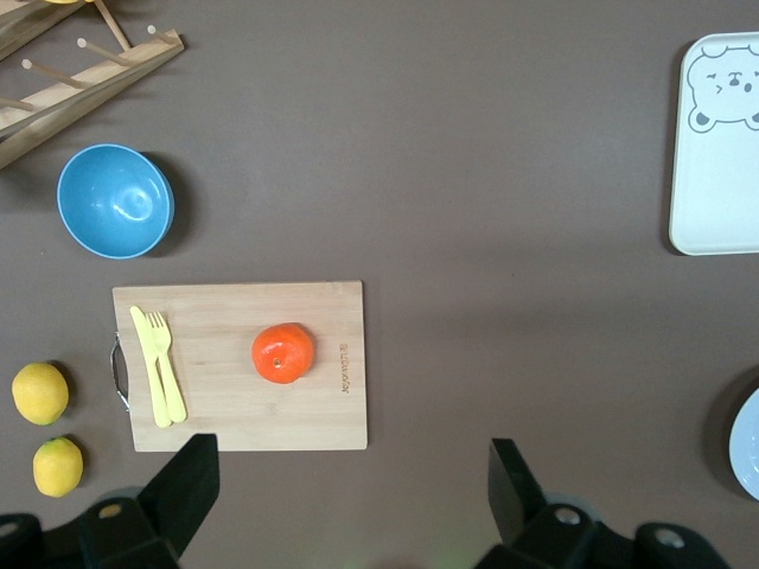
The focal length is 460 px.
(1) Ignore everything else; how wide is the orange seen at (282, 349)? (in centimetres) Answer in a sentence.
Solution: The true width of the orange seen at (282, 349) is 7.7 cm.
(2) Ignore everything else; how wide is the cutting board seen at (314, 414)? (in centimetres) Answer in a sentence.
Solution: The true width of the cutting board seen at (314, 414) is 32.6 cm.
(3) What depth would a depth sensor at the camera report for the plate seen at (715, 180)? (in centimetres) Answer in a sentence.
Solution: The picture puts the plate seen at (715, 180) at a depth of 58.0 cm.
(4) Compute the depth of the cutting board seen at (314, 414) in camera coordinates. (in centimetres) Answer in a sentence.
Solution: In this image, the depth of the cutting board seen at (314, 414) is roughly 63.6 cm.
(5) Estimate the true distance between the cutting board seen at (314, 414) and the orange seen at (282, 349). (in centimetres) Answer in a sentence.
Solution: As the crow flies, the cutting board seen at (314, 414) to the orange seen at (282, 349) is 12.9 cm.
